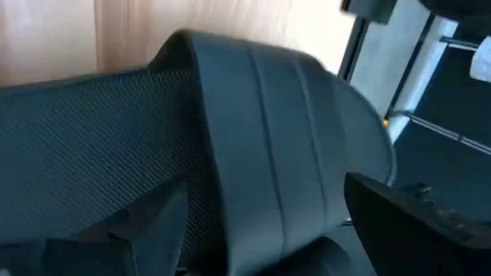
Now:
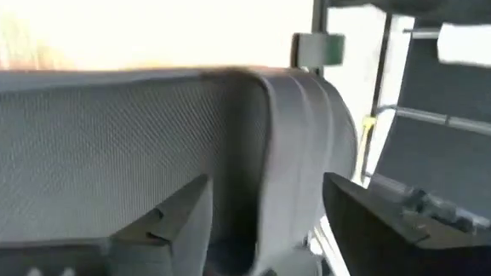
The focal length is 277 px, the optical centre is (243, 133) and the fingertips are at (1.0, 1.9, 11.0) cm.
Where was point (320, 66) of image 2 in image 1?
[368, 19]
